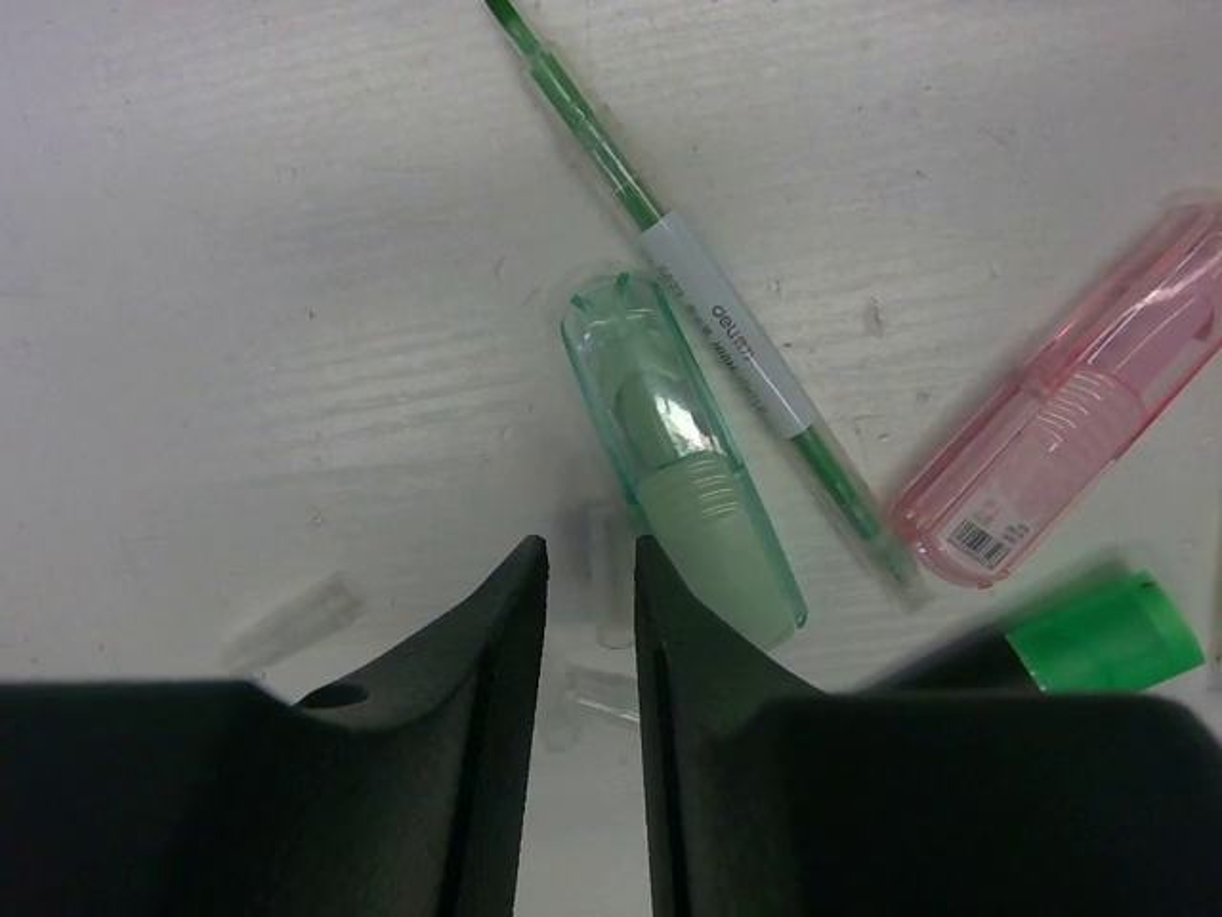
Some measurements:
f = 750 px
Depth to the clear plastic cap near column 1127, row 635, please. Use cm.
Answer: 15.5cm
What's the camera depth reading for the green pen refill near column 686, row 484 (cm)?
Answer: 14.4cm
